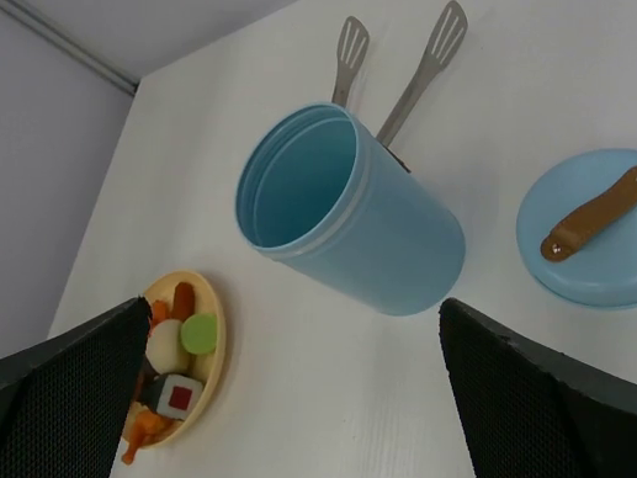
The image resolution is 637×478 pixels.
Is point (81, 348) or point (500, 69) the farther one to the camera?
point (500, 69)

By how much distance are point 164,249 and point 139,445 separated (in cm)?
26.0

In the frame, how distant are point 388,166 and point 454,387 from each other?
7.46 inches

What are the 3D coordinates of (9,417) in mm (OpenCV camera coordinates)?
(-50, 29, 76)

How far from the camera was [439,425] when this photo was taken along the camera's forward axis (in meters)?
0.345

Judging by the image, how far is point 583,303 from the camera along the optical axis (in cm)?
31.7

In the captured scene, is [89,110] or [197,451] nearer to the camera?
[197,451]

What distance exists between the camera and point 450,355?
14.0 cm

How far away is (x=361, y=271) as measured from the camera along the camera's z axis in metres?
0.321

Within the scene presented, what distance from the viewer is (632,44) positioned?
14.30 inches

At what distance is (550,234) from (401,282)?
0.102 metres

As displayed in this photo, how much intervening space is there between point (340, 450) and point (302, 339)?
105 millimetres

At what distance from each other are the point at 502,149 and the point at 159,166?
535mm

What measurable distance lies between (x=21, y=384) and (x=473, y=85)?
0.438 m

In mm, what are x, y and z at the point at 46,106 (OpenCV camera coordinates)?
(-497, -242, 857)

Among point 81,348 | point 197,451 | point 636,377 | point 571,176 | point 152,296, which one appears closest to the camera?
point 81,348

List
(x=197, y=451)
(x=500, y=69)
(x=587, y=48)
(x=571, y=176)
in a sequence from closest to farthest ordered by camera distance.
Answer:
(x=571, y=176) < (x=587, y=48) < (x=500, y=69) < (x=197, y=451)

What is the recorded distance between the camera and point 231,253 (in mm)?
560

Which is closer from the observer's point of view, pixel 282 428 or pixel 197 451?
pixel 282 428

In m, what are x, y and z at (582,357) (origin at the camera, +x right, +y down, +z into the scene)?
(0.166, 0.075, 0.308)

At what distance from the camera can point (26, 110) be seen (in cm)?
82.9

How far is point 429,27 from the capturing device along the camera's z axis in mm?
503

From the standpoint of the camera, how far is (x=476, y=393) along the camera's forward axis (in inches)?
4.69
